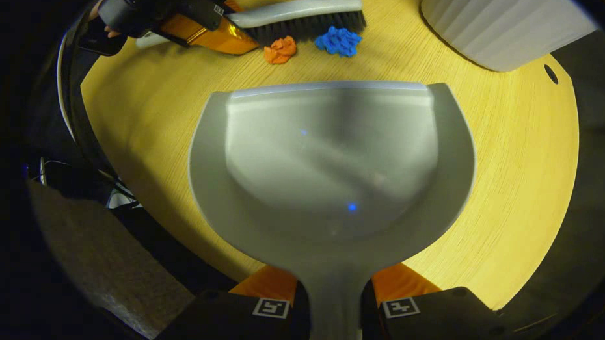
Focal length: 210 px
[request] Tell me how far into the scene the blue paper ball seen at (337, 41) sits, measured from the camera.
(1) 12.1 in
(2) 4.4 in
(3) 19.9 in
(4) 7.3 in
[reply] 4
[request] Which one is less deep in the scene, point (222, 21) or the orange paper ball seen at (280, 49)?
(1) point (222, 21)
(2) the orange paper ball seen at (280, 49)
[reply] 1
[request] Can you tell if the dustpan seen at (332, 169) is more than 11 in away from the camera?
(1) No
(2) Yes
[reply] 1
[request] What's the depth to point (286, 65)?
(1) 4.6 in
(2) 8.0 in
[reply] 2
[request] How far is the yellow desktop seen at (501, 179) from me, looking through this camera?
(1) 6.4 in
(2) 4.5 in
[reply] 1
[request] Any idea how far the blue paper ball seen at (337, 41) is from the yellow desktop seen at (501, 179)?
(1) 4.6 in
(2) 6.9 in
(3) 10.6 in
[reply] 3
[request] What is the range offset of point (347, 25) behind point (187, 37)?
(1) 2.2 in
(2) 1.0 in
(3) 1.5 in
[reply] 2
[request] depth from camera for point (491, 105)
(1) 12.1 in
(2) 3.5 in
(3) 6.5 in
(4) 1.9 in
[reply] 3
